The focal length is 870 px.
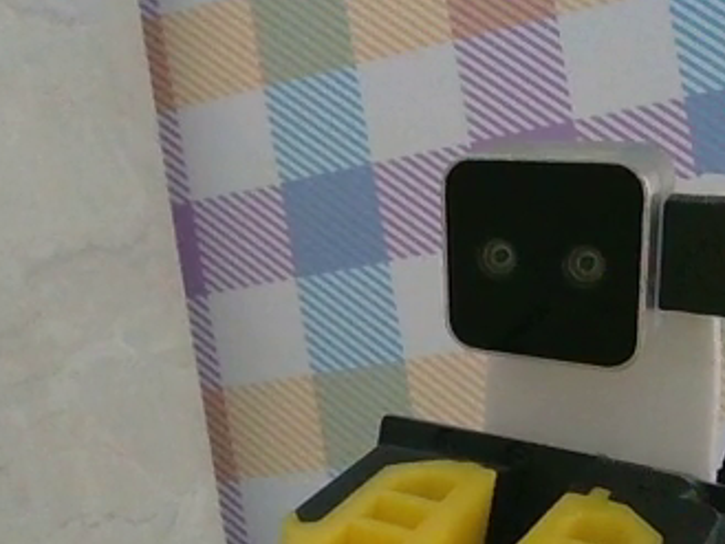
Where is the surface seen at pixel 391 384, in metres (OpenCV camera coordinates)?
(0.026, 0.101, 0.770)

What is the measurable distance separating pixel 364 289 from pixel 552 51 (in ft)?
0.846

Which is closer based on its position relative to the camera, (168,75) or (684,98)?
(684,98)

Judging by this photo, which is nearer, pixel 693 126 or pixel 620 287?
pixel 620 287

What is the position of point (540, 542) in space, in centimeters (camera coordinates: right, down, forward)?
(2.8, 4.3, 13.2)

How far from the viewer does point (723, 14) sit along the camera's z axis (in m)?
0.702

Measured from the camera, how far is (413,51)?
77.1 centimetres

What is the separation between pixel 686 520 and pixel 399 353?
0.630m

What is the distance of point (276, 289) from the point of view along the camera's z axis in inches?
31.45

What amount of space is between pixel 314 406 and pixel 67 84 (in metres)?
0.345

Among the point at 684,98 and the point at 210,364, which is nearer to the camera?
the point at 684,98

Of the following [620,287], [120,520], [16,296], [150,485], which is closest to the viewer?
[620,287]

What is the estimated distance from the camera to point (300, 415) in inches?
31.12

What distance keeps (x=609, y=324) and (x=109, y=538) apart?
0.480 metres

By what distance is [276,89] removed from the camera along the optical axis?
80.2 centimetres

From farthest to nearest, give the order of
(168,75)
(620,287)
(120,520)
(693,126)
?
(168,75) → (693,126) → (120,520) → (620,287)

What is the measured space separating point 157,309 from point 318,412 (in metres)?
0.186

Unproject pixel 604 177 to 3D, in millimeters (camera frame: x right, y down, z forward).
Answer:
(46, -18, 164)

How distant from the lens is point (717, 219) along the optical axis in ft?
0.518

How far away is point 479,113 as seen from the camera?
0.754 metres

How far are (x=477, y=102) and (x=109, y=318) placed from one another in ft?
1.174

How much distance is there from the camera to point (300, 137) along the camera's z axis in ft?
2.609

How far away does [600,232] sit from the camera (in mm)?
166
